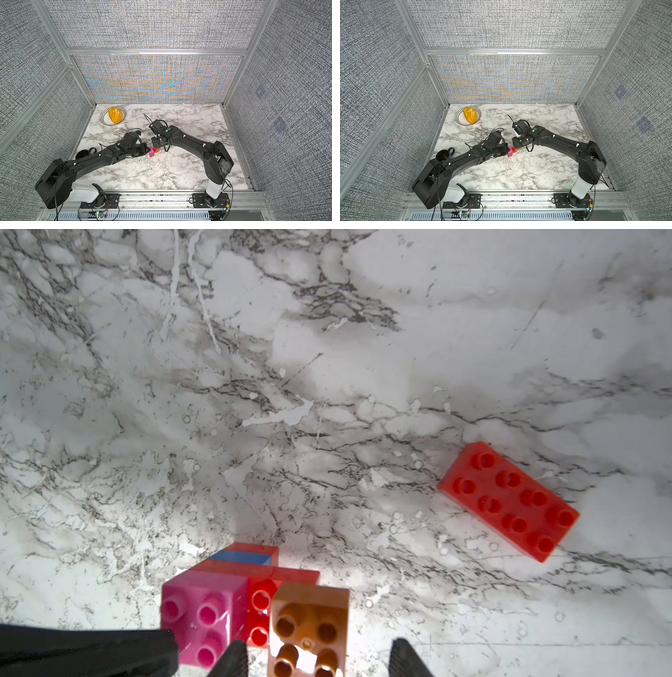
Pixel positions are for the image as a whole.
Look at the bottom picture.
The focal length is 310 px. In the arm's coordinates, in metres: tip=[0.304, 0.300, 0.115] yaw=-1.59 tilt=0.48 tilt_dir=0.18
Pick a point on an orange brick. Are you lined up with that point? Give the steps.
Orange brick: pixel (309, 636)
Spot straight below the gripper: (328, 622)
Error right in the picture ≈ -0.008 m
Error up in the picture ≈ -0.005 m
Picture right, in the arm's axes = (cos(yaw), sin(yaw)) = (cos(-1.59), sin(-1.59)) = (-0.019, -1.000)
Picture up, in the arm's axes = (-sin(yaw), cos(yaw)) = (1.000, -0.019)
Move = error right · picture right + error up · picture up = -0.008 · (-0.019, -1.000) + (-0.005) · (1.000, -0.019) = (-0.005, 0.008) m
New position = tip + move = (0.304, 0.300) + (-0.005, 0.008) = (0.299, 0.308) m
Distance to move = √((-0.005)² + 0.008²) = 0.009 m
Lined up (within 0.02 m)? 0.009 < 0.02, so yes
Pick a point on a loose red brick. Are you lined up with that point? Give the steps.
Loose red brick: pixel (509, 499)
Spot straight below the gripper: (328, 622)
Error right in the picture ≈ 0.093 m
Error up in the picture ≈ 0.045 m
Picture right, in the arm's axes = (cos(yaw), sin(yaw)) = (cos(-1.59), sin(-1.59)) = (-0.019, -1.000)
Picture up, in the arm's axes = (-sin(yaw), cos(yaw)) = (1.000, -0.019)
Move = error right · picture right + error up · picture up = 0.093 · (-0.019, -1.000) + 0.045 · (1.000, -0.019) = (0.043, -0.094) m
New position = tip + move = (0.304, 0.300) + (0.043, -0.094) = (0.347, 0.206) m
Distance to move = √(0.043² + (-0.094)²) = 0.103 m
Lined up (within 0.02 m)? 0.103 ≥ 0.02, so no
